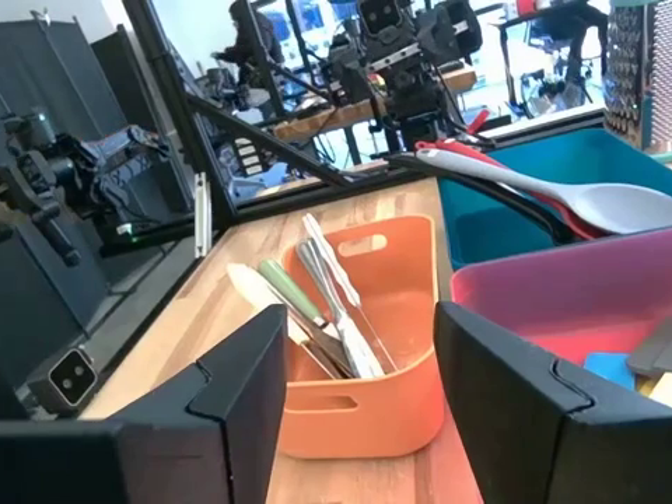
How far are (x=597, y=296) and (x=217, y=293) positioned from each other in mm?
424

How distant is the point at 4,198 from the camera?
2.147 ft

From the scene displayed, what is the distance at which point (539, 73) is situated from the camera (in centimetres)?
324.9

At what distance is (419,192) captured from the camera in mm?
695

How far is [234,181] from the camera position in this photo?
2.720 ft

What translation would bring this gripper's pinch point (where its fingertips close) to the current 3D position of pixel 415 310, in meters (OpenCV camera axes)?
(0.063, 0.035, 0.304)

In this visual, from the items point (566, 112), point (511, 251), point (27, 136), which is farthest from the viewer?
point (566, 112)

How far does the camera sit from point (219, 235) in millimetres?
801

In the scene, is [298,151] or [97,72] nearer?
[298,151]

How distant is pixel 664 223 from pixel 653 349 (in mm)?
118

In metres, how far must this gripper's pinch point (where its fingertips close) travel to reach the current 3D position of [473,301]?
0.25

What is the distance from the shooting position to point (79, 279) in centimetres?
273.9

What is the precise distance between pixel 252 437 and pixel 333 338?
28.8 cm

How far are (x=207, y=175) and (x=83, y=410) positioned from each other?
0.45 m

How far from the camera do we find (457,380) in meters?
0.09

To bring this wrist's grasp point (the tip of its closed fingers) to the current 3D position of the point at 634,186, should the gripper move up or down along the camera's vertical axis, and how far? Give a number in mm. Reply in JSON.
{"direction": "up", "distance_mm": 71}

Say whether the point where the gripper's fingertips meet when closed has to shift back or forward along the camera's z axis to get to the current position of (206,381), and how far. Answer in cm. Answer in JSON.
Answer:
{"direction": "back", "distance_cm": 4.2}

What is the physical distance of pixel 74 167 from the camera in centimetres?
77.2

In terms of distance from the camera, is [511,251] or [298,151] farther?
[298,151]

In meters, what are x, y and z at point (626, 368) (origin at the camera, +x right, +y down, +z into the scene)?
(0.175, 0.070, 0.276)

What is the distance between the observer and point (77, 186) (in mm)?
791

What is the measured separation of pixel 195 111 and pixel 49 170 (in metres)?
0.24

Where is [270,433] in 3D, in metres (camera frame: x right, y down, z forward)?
(-0.012, 0.034, 0.086)

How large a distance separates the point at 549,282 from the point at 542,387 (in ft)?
0.93

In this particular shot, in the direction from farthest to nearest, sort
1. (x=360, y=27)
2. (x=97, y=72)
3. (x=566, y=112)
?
(x=97, y=72) → (x=566, y=112) → (x=360, y=27)

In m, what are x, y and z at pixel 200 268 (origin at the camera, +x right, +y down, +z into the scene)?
(-0.203, 0.024, 0.682)
